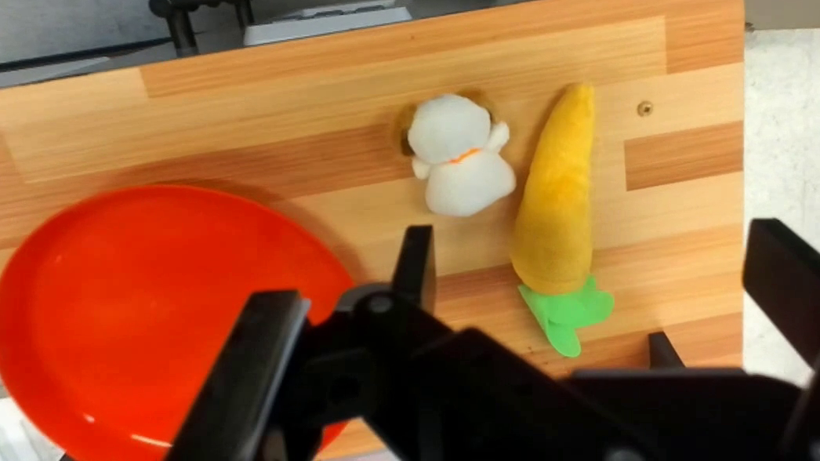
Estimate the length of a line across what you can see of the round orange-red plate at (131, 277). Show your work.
Actual size ≈ 16.9 cm
Edges: (22, 408), (261, 205)
Size in the image = √((261 - 22)² + (408 - 205)²) = 314 px
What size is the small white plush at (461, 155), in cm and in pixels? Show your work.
Actual size ≈ 5.8 cm
Edges: (450, 94), (473, 213)
Size in the image = √((473 - 450)² + (213 - 94)²) = 121 px
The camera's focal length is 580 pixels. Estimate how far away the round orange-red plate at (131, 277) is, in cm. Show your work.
Distance from the camera = focal length × actual size / size in the image = 580 × 16.9 / 314 = 31.2 cm
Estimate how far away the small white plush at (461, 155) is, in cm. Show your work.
Distance from the camera = focal length × actual size / size in the image = 580 × 5.8 / 121 = 27.8 cm
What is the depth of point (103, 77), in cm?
27.7
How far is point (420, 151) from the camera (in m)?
0.261
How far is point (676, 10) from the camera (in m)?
0.291
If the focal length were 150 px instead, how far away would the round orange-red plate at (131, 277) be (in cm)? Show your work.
Distance from the camera = focal length × actual size / size in the image = 150 × 16.9 / 314 = 8.1 cm
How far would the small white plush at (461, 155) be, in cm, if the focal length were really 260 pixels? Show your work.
Distance from the camera = focal length × actual size / size in the image = 260 × 5.8 / 121 = 12.5 cm
